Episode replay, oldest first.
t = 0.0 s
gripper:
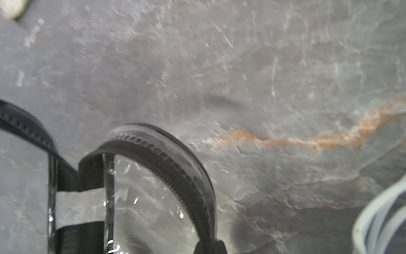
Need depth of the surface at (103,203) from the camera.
15.8 cm.
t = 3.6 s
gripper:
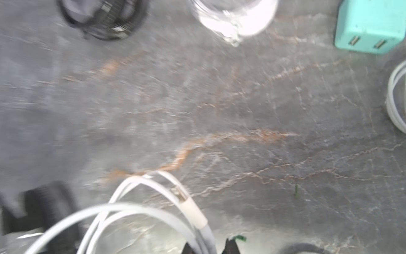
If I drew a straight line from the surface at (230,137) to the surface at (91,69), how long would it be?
15.9 cm.
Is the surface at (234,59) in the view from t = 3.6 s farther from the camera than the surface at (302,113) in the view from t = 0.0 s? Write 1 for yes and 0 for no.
1
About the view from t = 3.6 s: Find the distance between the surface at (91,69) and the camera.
22.0 cm.
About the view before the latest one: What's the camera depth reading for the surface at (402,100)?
9.3 cm.
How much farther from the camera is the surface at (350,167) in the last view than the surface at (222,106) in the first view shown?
2.8 cm.
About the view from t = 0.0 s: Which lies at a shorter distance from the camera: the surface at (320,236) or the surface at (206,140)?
The surface at (320,236).
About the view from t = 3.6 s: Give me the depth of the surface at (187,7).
21.4 cm.
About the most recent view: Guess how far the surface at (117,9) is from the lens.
18.9 cm.
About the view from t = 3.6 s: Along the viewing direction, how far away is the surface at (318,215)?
15.7 cm.
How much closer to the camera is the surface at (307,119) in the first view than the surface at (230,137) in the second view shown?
7.3 cm.
